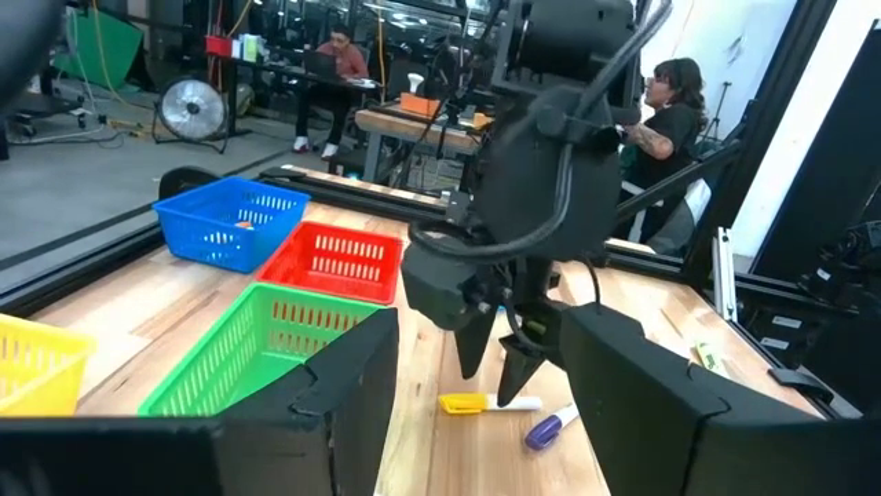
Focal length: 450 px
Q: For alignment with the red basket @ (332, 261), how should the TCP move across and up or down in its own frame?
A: Move the gripper 0.137 metres left and 0.127 metres down.
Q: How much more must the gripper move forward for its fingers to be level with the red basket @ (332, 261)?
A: Estimated 0.376 metres.
